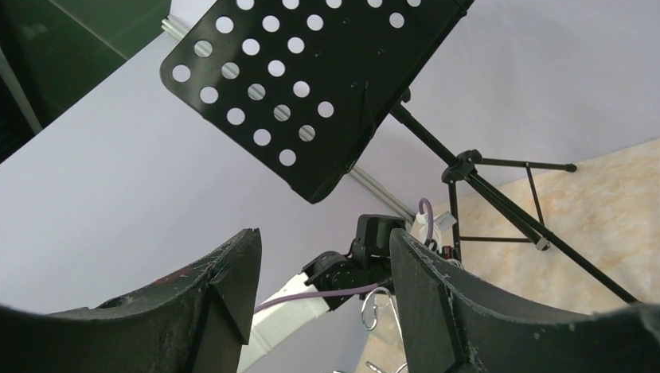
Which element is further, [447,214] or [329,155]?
[447,214]

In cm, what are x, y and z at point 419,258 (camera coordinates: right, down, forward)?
(2.8, 2.2, 10.6)

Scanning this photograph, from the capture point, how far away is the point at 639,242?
52.9 cm

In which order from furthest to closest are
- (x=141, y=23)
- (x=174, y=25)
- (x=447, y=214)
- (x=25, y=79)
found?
1. (x=25, y=79)
2. (x=141, y=23)
3. (x=174, y=25)
4. (x=447, y=214)

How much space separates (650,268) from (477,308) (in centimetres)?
62.6

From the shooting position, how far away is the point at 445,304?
0.078 m

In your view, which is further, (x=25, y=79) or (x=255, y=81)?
(x=25, y=79)

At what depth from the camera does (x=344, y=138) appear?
0.479 m

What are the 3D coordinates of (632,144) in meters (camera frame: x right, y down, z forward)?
(0.578, -0.080, 0.646)

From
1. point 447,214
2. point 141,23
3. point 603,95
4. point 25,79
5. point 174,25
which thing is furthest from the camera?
point 25,79

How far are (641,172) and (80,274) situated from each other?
1097 mm

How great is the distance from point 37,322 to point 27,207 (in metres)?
0.879

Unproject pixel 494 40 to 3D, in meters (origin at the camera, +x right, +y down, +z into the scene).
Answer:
(0.300, -0.268, 0.624)

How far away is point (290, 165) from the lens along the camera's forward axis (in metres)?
0.464

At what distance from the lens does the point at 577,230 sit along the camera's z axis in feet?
2.063

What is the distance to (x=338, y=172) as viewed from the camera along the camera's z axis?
0.465 metres

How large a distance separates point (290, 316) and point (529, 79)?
1.981 feet

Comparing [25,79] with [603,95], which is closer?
[603,95]

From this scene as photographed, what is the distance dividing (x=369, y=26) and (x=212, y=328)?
0.484 m

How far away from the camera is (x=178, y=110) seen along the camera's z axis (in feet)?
2.953

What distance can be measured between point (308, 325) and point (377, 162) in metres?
0.506

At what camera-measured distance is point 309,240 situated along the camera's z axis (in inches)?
38.82

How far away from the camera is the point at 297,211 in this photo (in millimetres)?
990
